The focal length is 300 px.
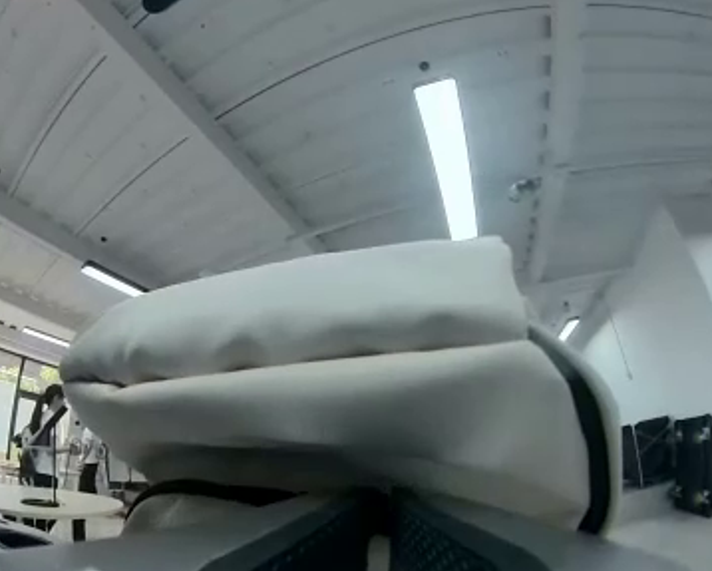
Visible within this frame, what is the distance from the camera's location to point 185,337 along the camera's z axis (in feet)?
0.359

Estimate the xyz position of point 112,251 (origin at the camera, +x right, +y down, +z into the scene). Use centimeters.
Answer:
(-237.3, -41.6, 258.2)

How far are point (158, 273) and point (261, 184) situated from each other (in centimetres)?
177.8

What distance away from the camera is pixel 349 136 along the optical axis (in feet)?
6.219

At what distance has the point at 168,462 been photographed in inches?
4.49

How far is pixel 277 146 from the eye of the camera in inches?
75.92

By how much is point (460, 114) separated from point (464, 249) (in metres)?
1.547

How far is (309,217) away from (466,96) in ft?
4.814

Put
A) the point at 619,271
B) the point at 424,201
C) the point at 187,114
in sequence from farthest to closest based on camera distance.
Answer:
1. the point at 619,271
2. the point at 424,201
3. the point at 187,114

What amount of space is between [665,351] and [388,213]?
308.7cm

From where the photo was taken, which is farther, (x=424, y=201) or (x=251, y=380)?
(x=424, y=201)

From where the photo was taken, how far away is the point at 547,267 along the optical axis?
10.038 feet

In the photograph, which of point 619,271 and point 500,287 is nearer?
point 500,287

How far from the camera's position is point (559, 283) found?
3.003 metres

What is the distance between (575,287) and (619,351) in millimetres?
1082

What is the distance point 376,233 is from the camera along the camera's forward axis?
106.52 inches

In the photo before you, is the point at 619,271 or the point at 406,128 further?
the point at 619,271

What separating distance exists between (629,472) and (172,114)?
16.451 feet

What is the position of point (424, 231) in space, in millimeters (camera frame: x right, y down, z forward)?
(610, -496, 2688)

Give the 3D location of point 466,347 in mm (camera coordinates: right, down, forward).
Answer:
(32, 18, 83)

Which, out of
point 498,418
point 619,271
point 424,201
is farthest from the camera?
point 619,271

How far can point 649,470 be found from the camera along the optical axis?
6.087 ft

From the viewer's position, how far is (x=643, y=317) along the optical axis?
2.459m
